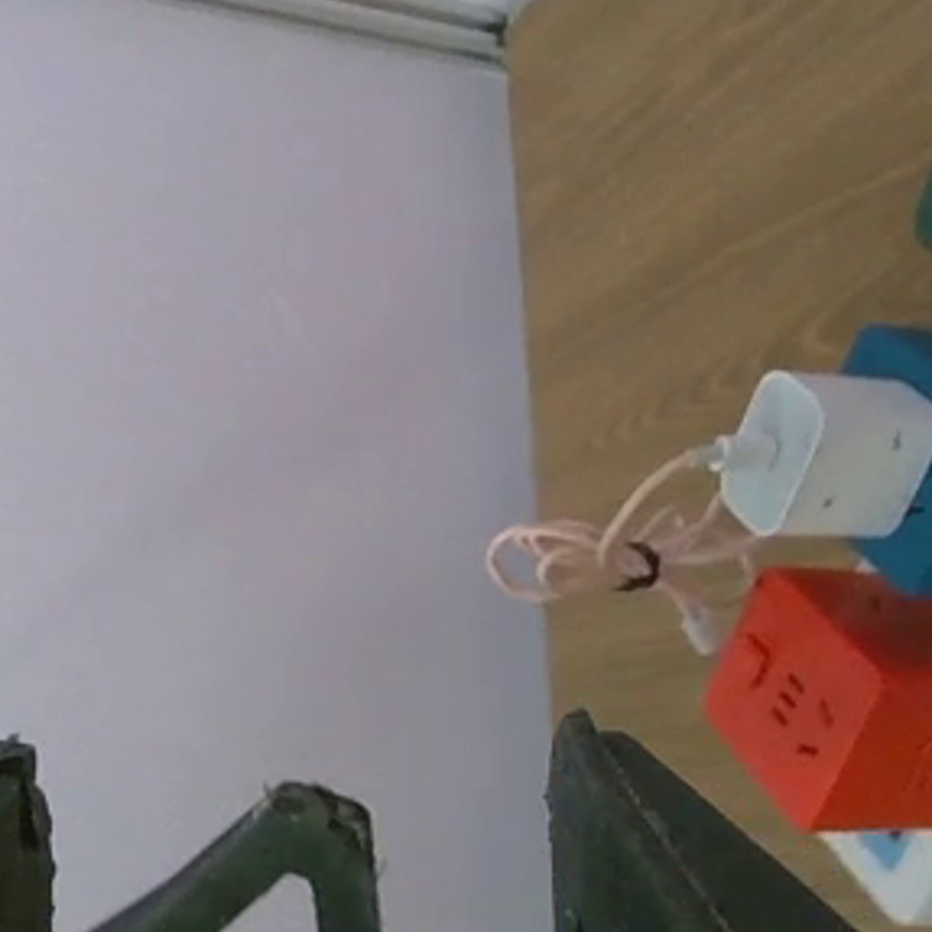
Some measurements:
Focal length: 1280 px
- Tell me the width of the white cube adapter at 829,456 in the real world.
[a] 3.1 inches [b] 1.5 inches [c] 2.2 inches
- c
